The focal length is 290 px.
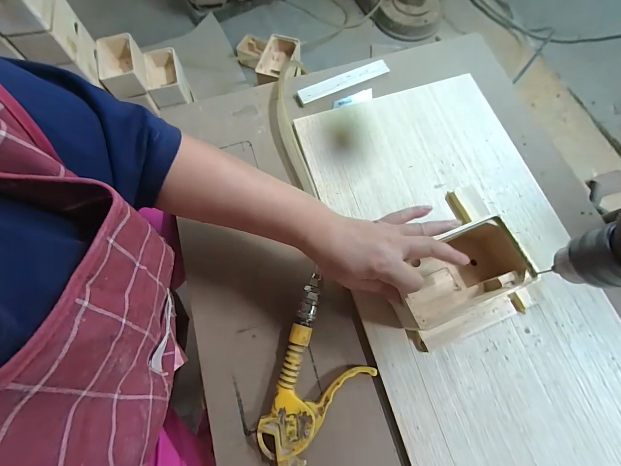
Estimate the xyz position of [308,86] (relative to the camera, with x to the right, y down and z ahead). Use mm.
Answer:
(-4, -209, 408)

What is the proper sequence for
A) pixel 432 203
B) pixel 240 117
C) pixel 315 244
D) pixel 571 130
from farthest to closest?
1. pixel 571 130
2. pixel 240 117
3. pixel 432 203
4. pixel 315 244

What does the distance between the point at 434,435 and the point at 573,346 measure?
17.2cm

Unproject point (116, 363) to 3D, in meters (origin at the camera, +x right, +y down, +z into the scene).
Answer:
(-0.114, 0.077, 0.168)

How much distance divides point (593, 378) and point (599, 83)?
93.9cm

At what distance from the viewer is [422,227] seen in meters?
0.277

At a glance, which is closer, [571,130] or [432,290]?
[432,290]

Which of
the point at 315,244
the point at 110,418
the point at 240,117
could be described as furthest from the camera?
the point at 240,117

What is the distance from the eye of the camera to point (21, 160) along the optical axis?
0.159m

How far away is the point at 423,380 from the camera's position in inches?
11.37

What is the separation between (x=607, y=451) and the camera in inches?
10.42

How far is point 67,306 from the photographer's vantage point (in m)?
0.136

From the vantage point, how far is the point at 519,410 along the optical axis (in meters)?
0.277

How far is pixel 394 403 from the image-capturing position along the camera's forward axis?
282mm

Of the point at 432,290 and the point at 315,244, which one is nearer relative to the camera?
the point at 315,244

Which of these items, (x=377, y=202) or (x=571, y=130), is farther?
(x=571, y=130)

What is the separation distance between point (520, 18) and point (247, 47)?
928mm

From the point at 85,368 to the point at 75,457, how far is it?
4.1 cm

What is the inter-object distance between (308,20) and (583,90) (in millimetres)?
916

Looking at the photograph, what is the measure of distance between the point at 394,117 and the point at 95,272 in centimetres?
36.5

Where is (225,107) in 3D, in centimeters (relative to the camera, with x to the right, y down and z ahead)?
(-12.0, -17.6, 40.1)

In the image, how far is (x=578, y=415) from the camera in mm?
274

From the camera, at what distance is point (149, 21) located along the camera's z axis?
41.99 inches
